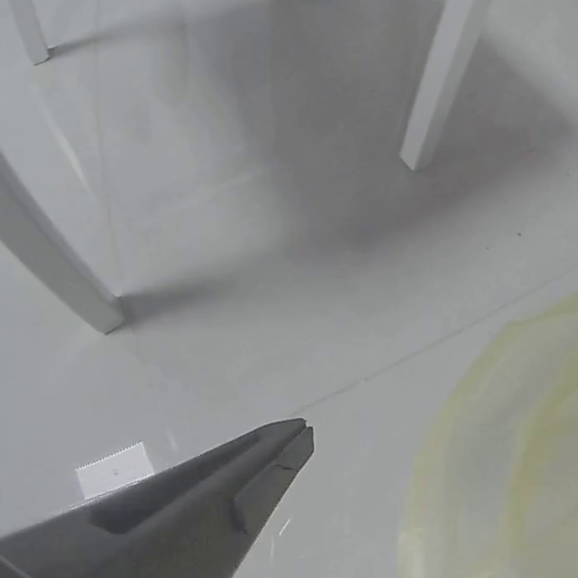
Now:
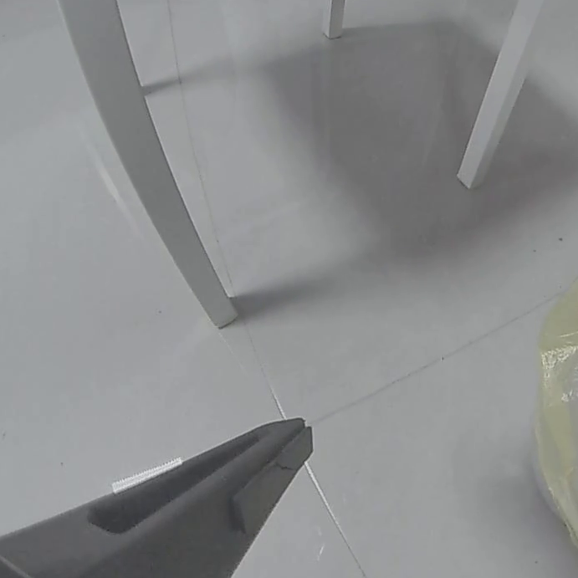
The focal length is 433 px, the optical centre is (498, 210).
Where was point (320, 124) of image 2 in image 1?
[246, 90]
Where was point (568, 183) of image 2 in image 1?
[532, 168]
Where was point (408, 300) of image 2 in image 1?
[328, 306]
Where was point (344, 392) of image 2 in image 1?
[244, 417]
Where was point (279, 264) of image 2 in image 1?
[179, 258]
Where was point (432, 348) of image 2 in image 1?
[353, 365]
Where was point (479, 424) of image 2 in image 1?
[406, 460]
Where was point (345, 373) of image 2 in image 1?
[247, 394]
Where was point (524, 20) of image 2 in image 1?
out of view
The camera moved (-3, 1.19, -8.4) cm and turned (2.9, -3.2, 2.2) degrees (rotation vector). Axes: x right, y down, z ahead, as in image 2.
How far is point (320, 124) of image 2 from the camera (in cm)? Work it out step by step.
In image 1: (246, 90)
Lens distortion: too large to triangulate
Depth by eye ≈ 55.2 cm
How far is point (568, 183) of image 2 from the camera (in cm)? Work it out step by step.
In image 1: (532, 168)
Lens distortion: small
Corrected for the turn = (532, 168) rotated by (-2.9, 3.2, -2.2) degrees = (555, 188)
Shift in x = 555 − 568 = -13 px
Pixels from centre = 555 − 498 = 57 px
Depth = (focal length × move right − pixels from centre × move ahead) / shift = (433 × (-3) − 57 × (-8.4)) / (-13) = (-1299 − (-478.8)) / (-13) = -820.2 / (-13) = 63.1 cm
